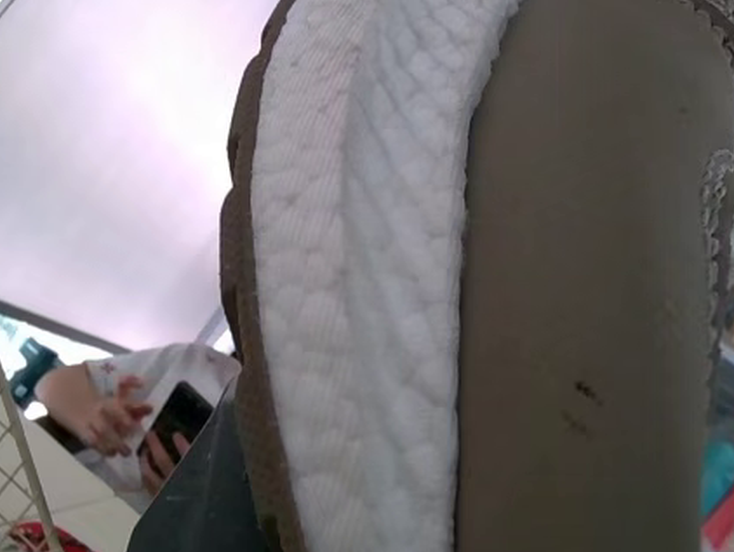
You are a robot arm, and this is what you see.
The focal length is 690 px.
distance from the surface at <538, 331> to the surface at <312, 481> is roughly 24 millimetres
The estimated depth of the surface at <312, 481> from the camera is 58 millimetres.
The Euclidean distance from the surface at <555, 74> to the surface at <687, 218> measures 20 millimetres.
